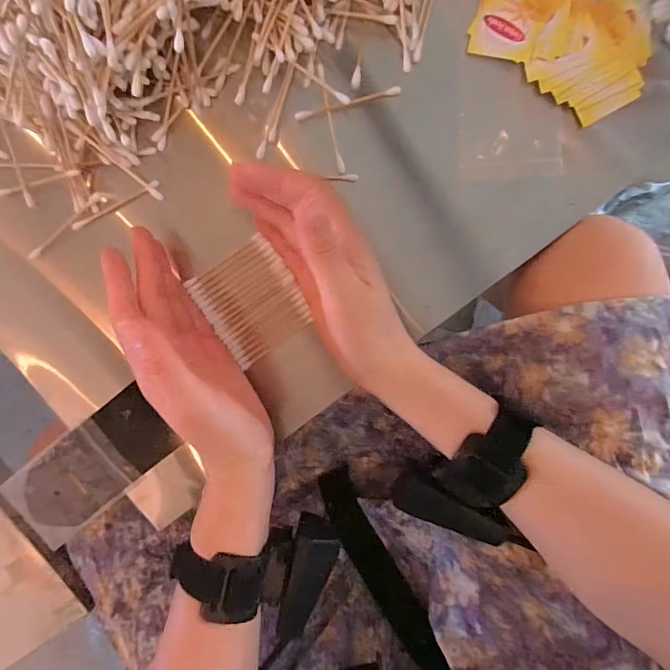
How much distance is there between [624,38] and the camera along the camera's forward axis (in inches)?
10.38

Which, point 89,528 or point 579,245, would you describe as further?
point 89,528

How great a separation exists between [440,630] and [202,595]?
20.6 cm

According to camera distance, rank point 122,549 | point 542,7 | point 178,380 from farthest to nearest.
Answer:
point 122,549 → point 542,7 → point 178,380

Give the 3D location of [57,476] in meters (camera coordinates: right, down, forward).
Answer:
(-0.218, 0.110, 0.313)

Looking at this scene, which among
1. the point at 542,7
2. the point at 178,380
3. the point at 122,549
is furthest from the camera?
the point at 122,549

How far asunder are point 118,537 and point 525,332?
1.189ft

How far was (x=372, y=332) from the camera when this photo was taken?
21.7 centimetres

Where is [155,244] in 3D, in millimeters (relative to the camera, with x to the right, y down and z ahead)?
(-117, -59, 256)

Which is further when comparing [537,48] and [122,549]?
[122,549]

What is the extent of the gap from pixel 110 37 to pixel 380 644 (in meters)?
0.472

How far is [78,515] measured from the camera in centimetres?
31.6

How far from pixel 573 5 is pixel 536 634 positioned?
1.341 feet

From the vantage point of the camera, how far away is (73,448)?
307 millimetres

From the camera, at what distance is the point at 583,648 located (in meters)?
0.273

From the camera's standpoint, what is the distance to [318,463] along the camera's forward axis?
15.21 inches

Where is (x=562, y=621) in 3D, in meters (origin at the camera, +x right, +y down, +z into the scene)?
(0.143, 0.181, 0.279)

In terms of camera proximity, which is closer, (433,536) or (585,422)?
(585,422)

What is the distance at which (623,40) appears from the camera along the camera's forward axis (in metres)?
0.263

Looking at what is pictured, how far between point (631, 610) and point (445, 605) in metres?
0.150

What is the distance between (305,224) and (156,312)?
12.1 centimetres

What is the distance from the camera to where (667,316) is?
0.855 ft

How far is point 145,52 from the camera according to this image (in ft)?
0.728
